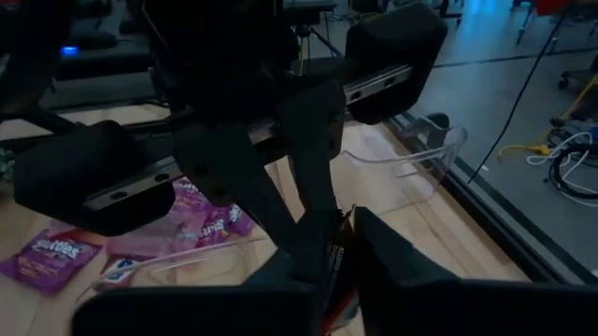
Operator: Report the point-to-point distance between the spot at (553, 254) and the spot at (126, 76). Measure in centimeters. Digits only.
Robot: 173.7
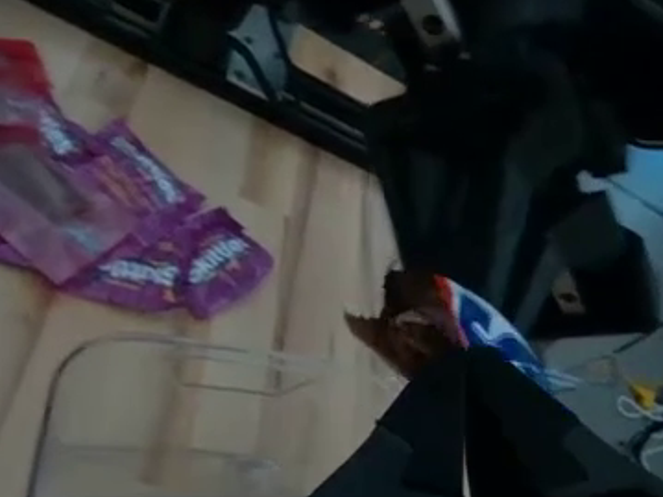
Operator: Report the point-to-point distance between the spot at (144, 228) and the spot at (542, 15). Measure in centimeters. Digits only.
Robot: 31.0
